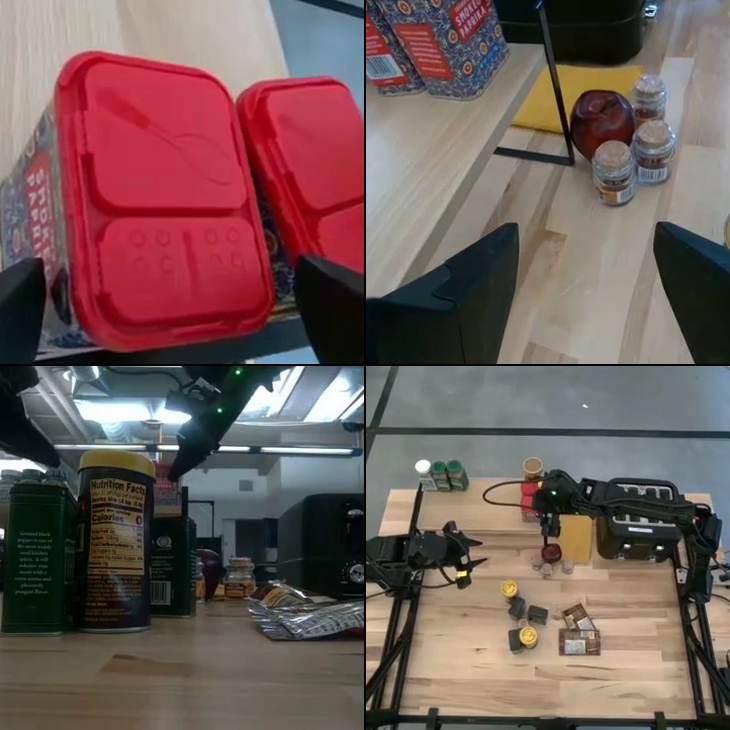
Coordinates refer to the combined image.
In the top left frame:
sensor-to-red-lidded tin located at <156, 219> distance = 3.7 in
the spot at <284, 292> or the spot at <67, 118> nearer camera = the spot at <67, 118>
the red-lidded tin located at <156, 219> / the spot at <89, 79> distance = 1.3 in
